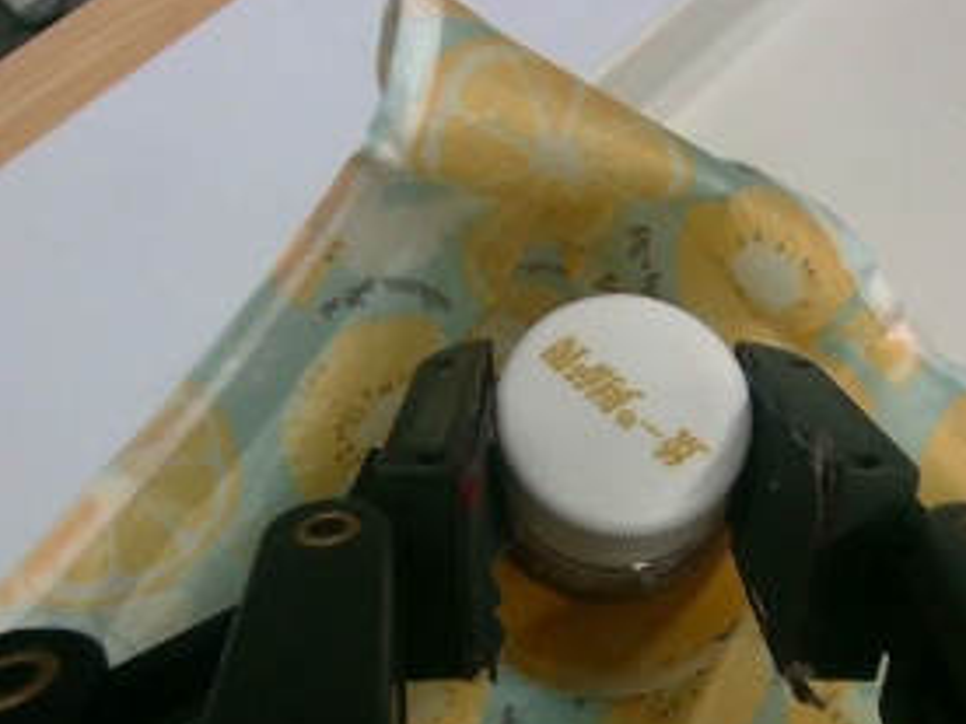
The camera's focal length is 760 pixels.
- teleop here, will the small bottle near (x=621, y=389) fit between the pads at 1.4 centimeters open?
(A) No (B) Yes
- A
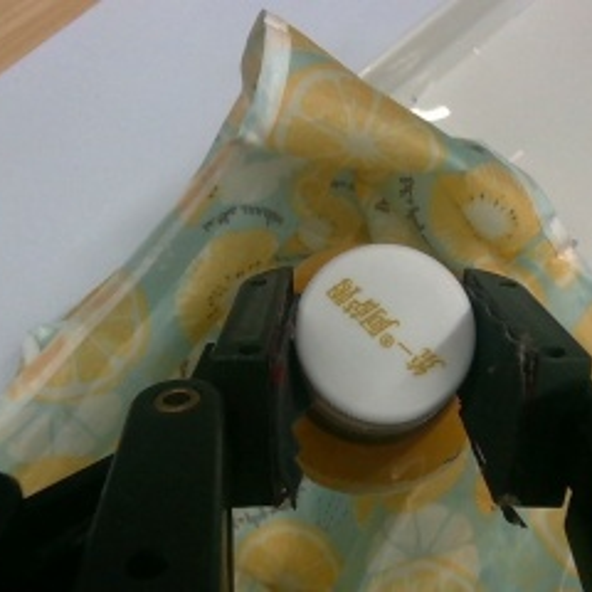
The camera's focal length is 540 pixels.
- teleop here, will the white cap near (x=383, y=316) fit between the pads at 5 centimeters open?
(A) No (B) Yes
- B
